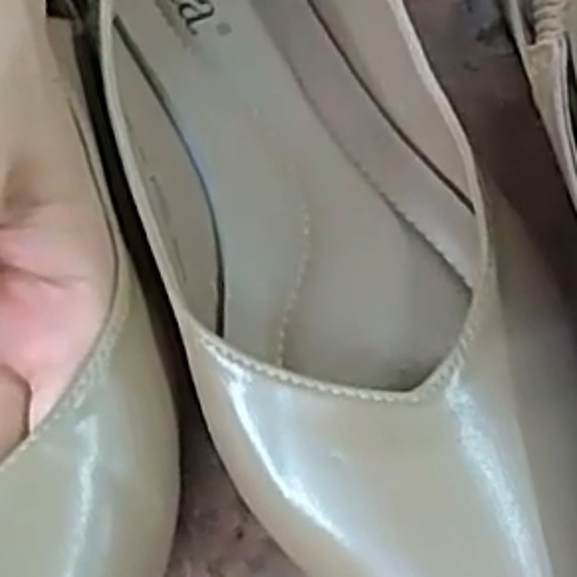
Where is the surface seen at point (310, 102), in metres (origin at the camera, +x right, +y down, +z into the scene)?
(0.006, -0.050, 0.296)

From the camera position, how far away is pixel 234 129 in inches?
11.42

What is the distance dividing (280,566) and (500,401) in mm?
63

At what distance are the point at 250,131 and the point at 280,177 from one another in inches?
0.62

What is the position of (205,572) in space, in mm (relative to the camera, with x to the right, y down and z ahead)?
(-18, 62, 249)

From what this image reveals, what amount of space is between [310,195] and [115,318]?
0.234 feet

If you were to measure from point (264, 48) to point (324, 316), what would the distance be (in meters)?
0.081

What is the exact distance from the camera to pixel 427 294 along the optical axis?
0.877 feet

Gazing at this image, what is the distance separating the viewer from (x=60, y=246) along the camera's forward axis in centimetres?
22.8

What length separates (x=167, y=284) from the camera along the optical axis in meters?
0.242

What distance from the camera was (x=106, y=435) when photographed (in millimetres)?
233

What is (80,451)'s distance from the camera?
233mm

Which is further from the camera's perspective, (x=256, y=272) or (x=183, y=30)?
(x=183, y=30)

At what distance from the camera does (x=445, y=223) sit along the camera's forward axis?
278 millimetres

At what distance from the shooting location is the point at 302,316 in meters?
0.267

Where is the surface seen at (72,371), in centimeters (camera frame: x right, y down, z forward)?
(-4.4, 1.7, 23.0)

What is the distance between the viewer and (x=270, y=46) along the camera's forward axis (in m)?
0.302

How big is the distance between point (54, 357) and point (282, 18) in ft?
0.408

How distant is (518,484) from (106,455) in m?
0.083
